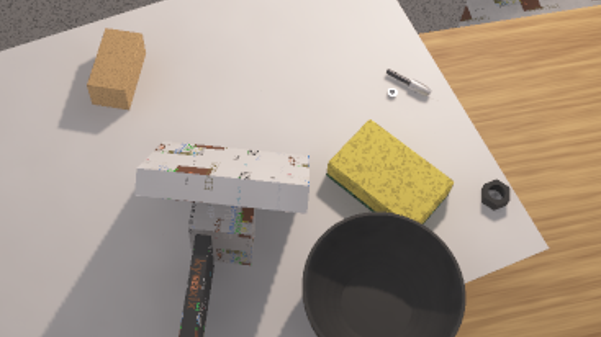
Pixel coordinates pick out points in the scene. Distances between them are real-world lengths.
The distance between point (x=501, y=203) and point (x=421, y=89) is 0.15 m.
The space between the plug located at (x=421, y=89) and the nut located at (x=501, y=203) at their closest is 0.12 m.
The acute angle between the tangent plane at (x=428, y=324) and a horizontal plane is 37°.
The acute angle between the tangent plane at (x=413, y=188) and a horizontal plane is 0°.
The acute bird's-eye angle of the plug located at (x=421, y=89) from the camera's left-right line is 32°.
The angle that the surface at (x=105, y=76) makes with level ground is 0°.
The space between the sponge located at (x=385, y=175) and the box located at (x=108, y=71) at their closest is 0.22 m.
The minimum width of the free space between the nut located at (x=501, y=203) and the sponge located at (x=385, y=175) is 0.03 m.
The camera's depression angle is 64°.
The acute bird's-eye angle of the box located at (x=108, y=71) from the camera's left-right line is 82°.
